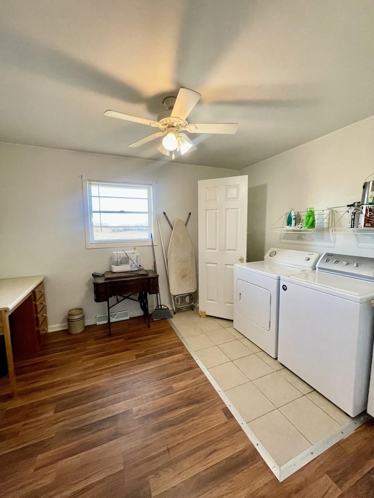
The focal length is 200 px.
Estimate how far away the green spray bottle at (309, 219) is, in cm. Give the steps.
Edges: (308, 208), (308, 229)
Actual span ≈ 24.0 cm
Apparent span = 229 - 208 = 21 px
Distance = focal length · actual span / apparent span = 200 · 24.0 / 21 = 228.6 cm
